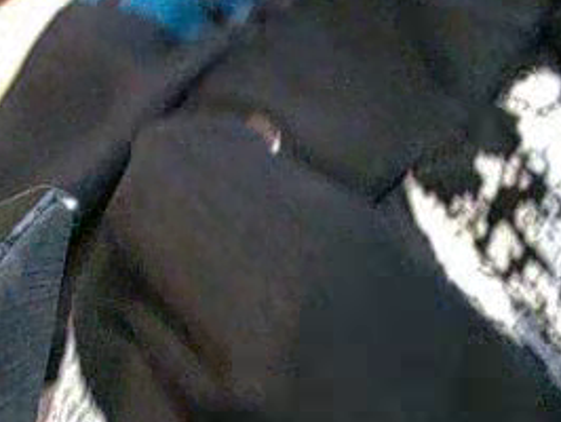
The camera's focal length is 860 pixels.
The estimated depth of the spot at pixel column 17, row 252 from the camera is 9.3 centimeters.
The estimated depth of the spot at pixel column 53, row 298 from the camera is 10.2 centimeters.
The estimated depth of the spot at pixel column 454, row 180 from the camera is 15.9 centimeters.
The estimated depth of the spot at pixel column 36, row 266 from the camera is 9.7 centimeters.
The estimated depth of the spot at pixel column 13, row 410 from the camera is 8.7 centimeters.
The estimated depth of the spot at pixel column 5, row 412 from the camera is 8.5 centimeters.
